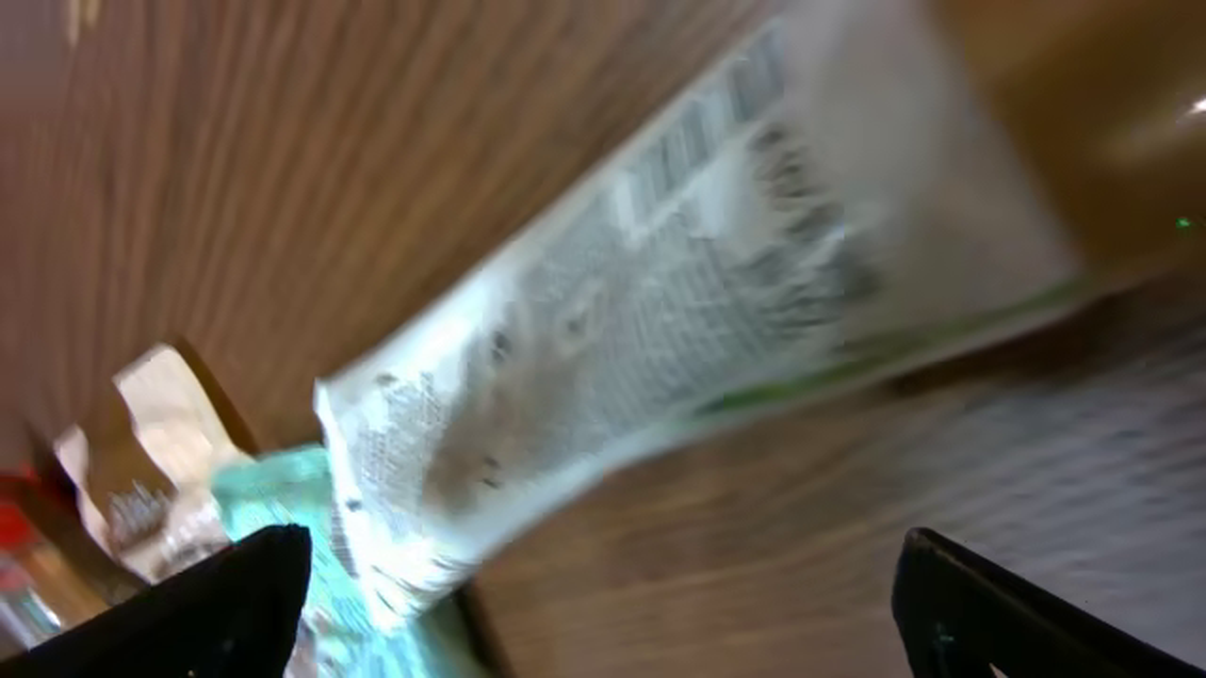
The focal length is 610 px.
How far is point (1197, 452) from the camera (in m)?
0.10
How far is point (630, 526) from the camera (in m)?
0.16
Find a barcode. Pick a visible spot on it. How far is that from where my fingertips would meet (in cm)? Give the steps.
Where the fingertips would meet: pixel (596, 561), depth ≈ 9.5 cm
Barcode: pixel (675, 157), depth ≈ 11.1 cm
Forward = object depth − fingertip depth = 11.1 − 9.5 = 1.6 cm
Right of the fingertips ≈ 1.4 cm
Down from the fingertips ≈ -6.7 cm
Distance = √(forward² + right² + down²) = √(1.6² + 1.4² + (-6.7)²) = 7.0 cm
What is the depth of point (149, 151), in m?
0.19
